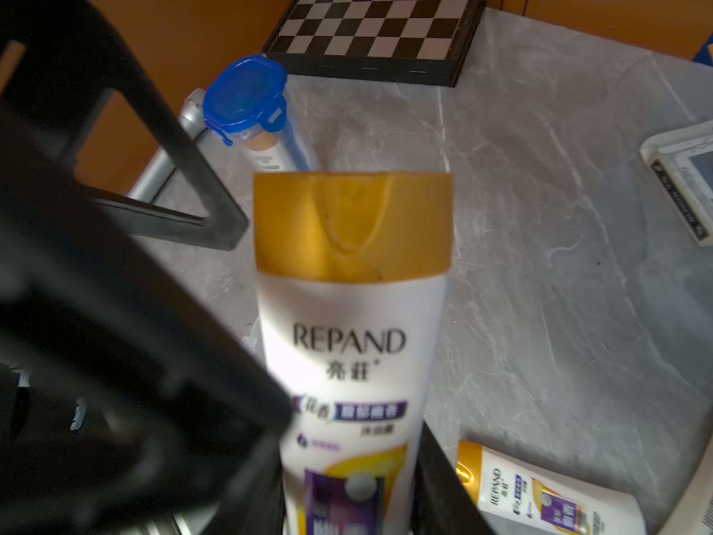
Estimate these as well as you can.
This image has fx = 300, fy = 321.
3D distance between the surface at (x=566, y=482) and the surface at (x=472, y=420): 71 mm.
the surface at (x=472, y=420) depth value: 274 mm.
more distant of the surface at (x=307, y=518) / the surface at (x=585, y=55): The surface at (x=585, y=55).
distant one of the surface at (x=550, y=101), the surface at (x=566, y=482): The surface at (x=550, y=101).
